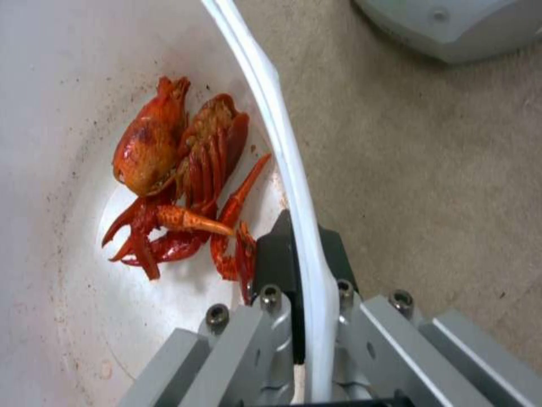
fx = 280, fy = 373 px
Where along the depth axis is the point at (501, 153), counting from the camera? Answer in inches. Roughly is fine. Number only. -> 22
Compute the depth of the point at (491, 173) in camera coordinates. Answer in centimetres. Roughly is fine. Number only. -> 56
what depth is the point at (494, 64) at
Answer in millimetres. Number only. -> 555
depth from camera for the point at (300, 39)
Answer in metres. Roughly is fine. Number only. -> 0.74
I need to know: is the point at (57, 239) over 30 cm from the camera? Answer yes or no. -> no
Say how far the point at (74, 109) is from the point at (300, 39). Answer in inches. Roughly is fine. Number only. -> 26
